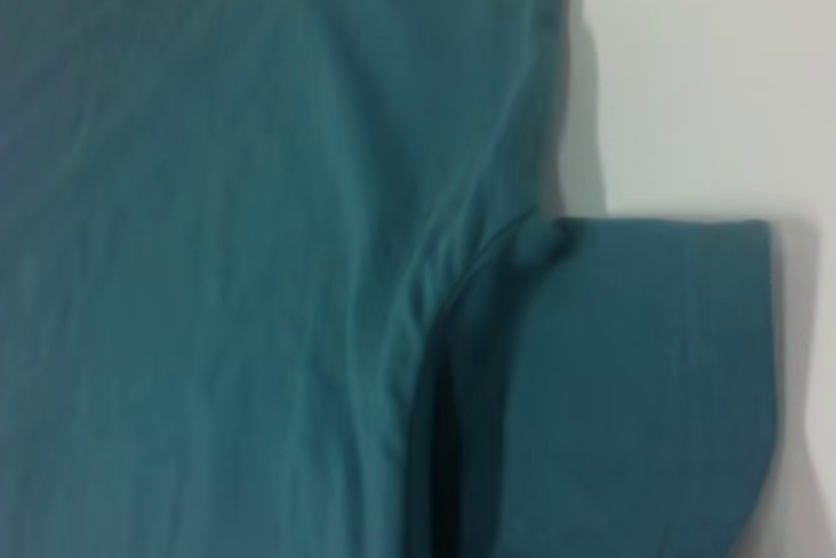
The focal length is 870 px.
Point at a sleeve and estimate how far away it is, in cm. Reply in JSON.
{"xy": [603, 428], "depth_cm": 22.6}
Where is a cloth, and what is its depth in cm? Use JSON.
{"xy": [274, 378], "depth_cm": 30.4}
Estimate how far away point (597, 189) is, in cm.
25.0
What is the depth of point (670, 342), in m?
0.222
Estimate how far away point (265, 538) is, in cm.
28.3
